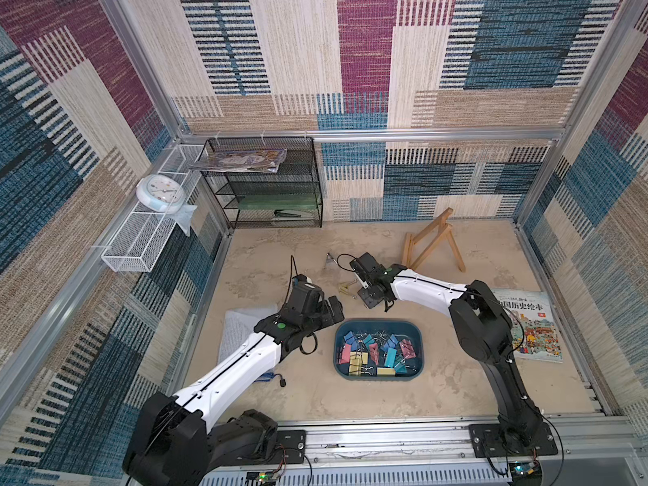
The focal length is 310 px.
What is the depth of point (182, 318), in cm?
96.0
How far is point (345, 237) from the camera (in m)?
1.193
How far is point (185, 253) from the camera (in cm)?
98.6
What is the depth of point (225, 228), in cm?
123.0
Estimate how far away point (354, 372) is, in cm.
84.7
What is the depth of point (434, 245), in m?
0.925
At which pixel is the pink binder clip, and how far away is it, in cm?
(406, 344), 88.2 cm
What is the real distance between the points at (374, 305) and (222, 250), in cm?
68.2
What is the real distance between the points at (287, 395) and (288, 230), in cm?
61.3
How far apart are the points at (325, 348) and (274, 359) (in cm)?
35.4
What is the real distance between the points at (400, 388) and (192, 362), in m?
0.599
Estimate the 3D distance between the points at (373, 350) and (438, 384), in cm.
20.3
